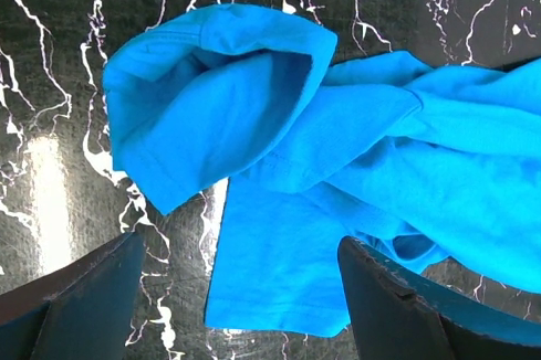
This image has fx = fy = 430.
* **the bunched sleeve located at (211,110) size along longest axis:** 12.9 cm
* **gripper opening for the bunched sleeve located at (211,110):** 8.1 cm
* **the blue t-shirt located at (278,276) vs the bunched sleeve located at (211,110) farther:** The blue t-shirt
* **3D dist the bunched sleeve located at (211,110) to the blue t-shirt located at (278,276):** 12.1 cm
